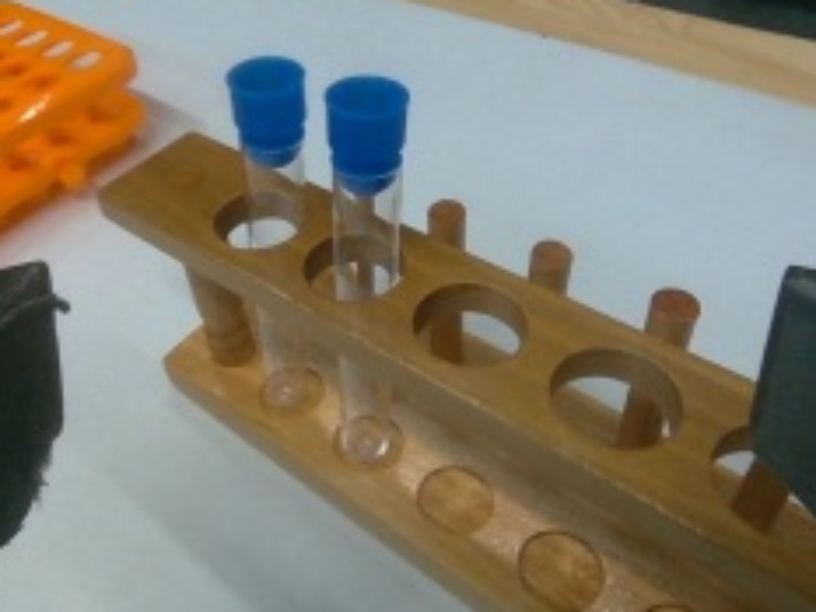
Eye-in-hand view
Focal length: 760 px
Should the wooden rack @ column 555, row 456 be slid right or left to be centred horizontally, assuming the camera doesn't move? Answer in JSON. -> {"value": "left"}
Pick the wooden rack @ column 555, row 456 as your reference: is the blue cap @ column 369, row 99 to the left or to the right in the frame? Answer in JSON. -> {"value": "left"}
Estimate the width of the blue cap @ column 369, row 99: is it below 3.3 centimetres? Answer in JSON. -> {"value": true}
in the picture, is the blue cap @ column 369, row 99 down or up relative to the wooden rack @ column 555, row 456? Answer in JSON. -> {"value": "up"}
